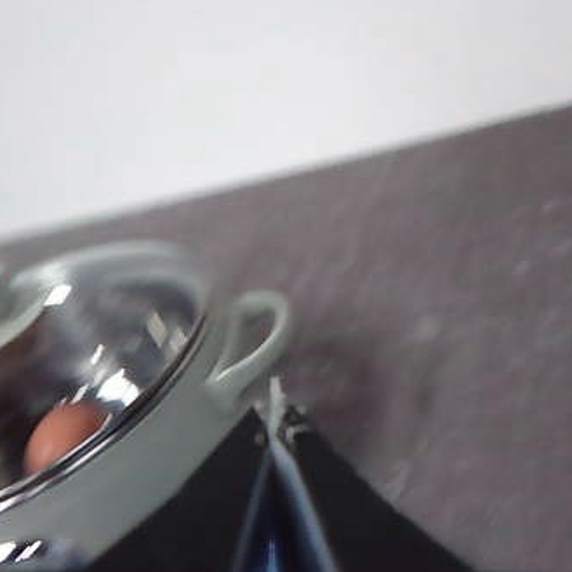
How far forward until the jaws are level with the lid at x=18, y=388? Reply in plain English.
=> In the pointing direction, the distance still to close between the jaws and the lid at x=18, y=388 is 32.6 centimeters.
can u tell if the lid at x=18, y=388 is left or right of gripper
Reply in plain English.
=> Horizontally, the lid at x=18, y=388 is offset from the gripper to the left.
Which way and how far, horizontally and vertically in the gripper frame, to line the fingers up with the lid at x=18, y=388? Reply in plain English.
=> In the gripper's own frame, pointing the fingers straight at the lid at x=18, y=388 calls for a shift of 16.3 centimeters to the left and 17.9 centimeters down.
